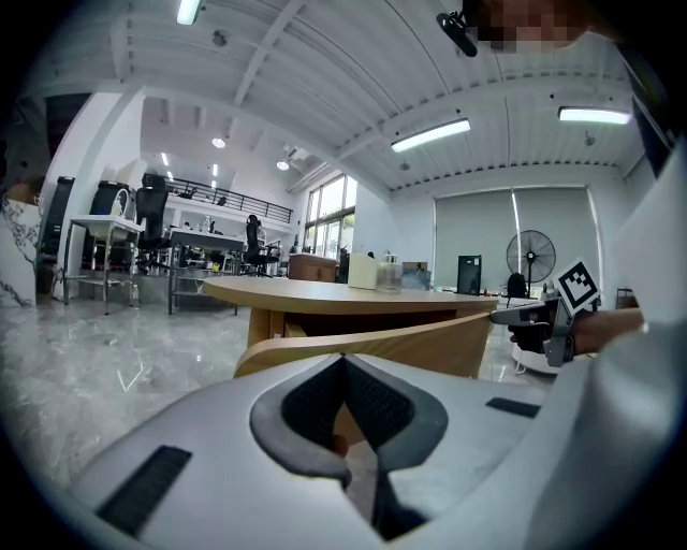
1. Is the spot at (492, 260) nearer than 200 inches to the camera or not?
Yes.
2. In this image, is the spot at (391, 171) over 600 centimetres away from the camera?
No.
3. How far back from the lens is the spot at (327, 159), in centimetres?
264.5 centimetres.
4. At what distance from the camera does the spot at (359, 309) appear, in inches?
6.9 inches.
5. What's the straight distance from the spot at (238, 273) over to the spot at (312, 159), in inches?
256.5 inches.
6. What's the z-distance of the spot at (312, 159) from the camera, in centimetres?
589.7 centimetres.
